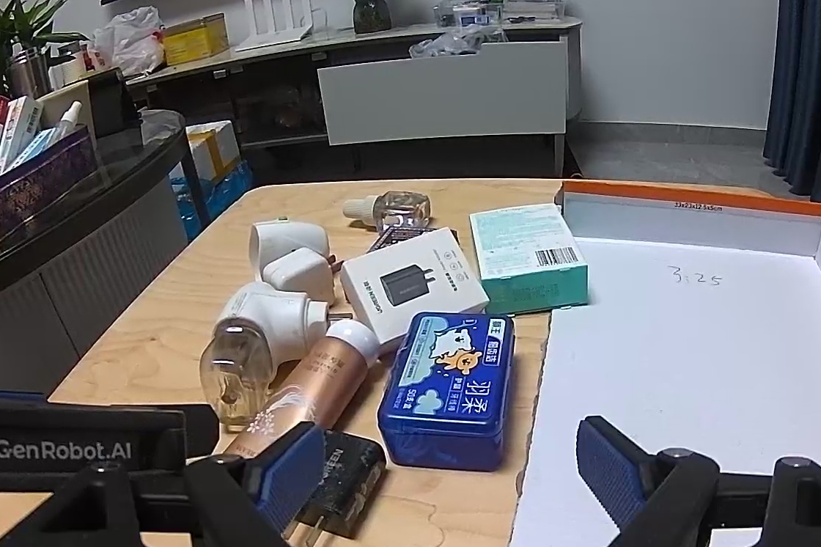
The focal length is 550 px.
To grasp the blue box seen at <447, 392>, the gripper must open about 5.7 centimetres.
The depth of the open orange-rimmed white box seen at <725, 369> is 29.1 centimetres.
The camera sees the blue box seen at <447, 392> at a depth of 24.5 centimetres.
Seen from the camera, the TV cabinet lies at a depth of 122.4 centimetres.
